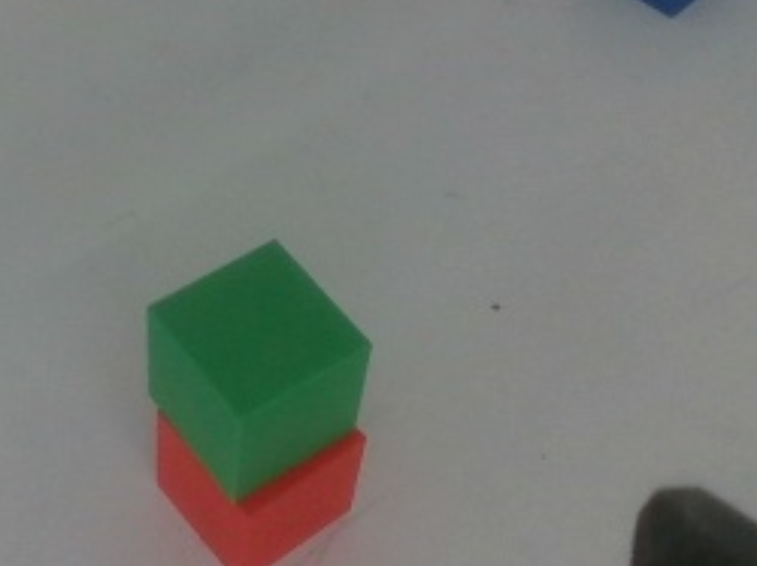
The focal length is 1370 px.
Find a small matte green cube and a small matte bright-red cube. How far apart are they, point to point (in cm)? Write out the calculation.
Small matte green cube: pixel (261, 355), depth ≈ 40.5 cm
Small matte bright-red cube: pixel (261, 503), depth ≈ 43.8 cm
Difference in the image plane ≈ 5.0 cm
Depth difference = 43.8 - 40.5 = 3.3 cm
Total distance = √(difference in the image plane² + depth difference²) = √(5.0² + 3.3²) = 6.0 cm
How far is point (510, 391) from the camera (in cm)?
52.6
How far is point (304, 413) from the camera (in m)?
0.414
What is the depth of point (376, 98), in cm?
62.6
